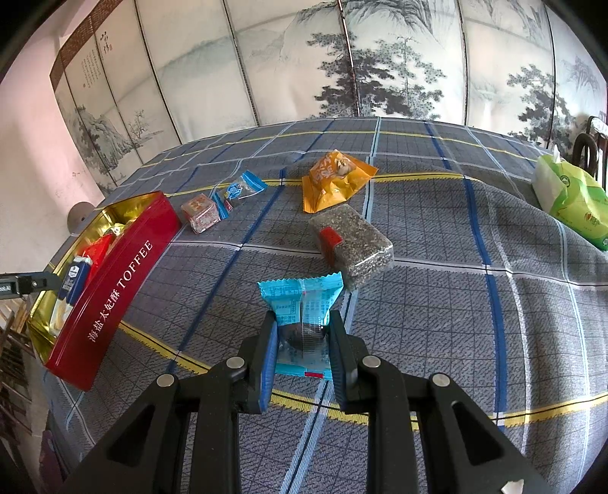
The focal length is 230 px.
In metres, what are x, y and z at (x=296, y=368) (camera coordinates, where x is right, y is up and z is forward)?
(-0.003, -0.056, 0.109)

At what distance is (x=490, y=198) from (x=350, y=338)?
0.631ft

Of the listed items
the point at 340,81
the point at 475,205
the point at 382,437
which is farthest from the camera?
the point at 340,81

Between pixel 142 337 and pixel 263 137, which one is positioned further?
pixel 263 137

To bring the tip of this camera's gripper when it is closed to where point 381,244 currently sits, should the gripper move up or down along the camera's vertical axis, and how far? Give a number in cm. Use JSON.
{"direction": "up", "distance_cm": 4.5}

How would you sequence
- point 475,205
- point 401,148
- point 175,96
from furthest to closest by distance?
point 175,96
point 401,148
point 475,205

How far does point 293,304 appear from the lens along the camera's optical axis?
0.11 m

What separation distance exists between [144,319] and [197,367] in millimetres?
79

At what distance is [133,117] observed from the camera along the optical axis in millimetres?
1009

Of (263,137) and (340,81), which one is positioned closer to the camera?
(263,137)

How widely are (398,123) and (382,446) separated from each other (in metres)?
0.52

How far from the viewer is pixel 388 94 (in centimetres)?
72.8

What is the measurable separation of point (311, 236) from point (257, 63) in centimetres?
103.4

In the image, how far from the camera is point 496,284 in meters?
0.13

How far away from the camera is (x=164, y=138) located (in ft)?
3.65

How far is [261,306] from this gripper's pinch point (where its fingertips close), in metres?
0.04

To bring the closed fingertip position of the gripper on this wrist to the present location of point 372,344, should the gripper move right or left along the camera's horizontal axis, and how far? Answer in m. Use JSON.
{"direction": "right", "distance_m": 0.039}

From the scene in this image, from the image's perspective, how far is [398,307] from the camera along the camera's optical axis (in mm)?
139

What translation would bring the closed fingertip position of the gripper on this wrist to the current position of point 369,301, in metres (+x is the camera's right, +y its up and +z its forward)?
(0.042, 0.008, 0.017)

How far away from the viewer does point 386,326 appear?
132 millimetres

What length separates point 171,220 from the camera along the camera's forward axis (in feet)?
0.79

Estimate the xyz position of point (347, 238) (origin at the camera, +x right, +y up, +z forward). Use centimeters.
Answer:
(2.9, 1.3, 15.3)

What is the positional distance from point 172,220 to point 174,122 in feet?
3.98

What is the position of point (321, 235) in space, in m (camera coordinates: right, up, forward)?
(0.013, 0.016, 0.162)

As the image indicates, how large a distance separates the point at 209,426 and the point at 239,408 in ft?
0.06

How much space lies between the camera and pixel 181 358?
137mm

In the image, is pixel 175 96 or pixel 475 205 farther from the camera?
pixel 175 96
